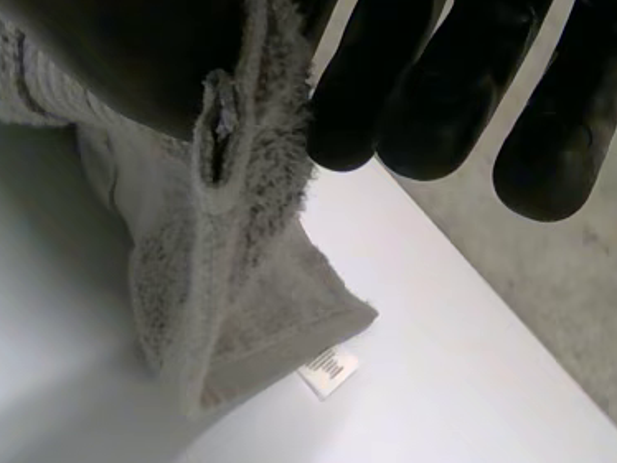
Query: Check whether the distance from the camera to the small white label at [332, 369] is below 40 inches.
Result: Yes
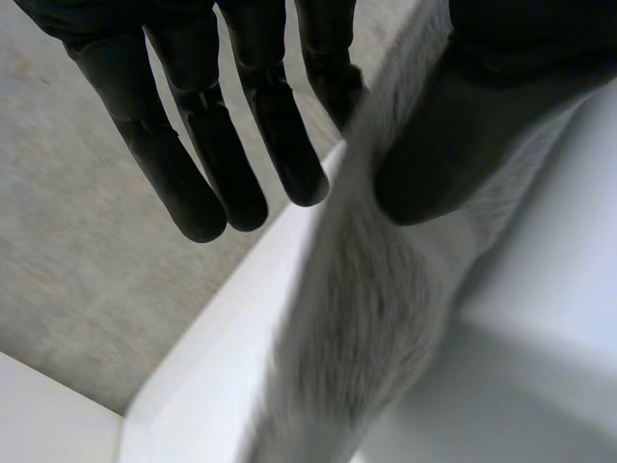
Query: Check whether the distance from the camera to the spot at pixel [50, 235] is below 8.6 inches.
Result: No
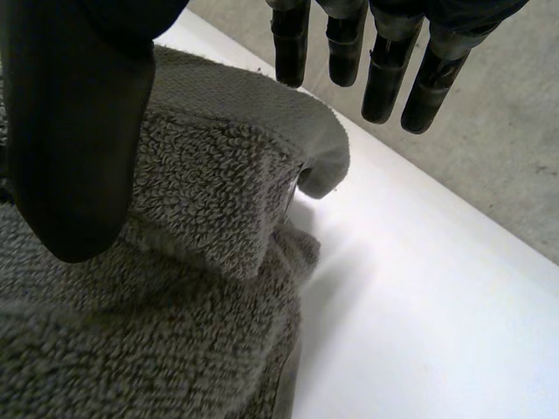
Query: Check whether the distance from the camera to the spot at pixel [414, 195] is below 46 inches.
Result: Yes
